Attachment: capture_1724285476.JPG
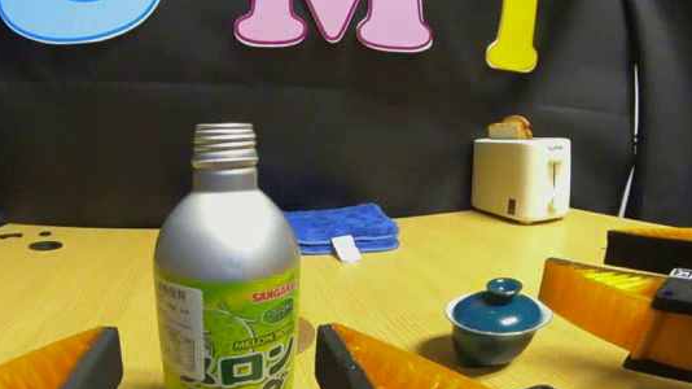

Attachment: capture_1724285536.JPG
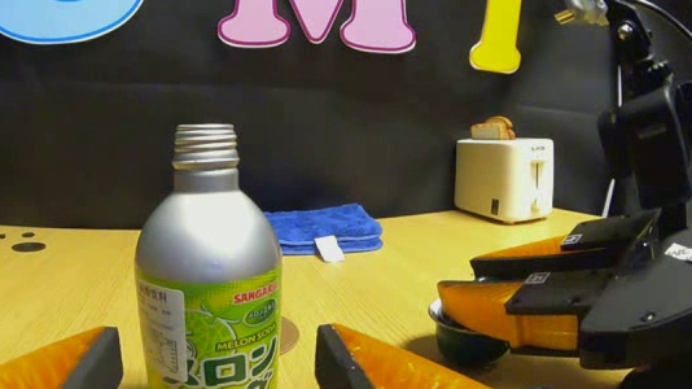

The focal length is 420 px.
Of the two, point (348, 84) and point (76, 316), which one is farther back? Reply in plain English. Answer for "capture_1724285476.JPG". My answer is point (348, 84).
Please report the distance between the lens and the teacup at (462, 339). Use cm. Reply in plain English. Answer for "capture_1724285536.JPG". About 27.6 cm.
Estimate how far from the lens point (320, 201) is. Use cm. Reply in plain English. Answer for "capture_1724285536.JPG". About 76.3 cm from the camera.
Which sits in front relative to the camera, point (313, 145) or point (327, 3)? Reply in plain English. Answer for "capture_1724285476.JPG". Point (327, 3), by the look of it.
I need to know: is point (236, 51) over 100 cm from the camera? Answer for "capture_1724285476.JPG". no
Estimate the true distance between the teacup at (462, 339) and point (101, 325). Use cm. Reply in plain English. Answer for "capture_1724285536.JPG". Approximately 31.0 cm.
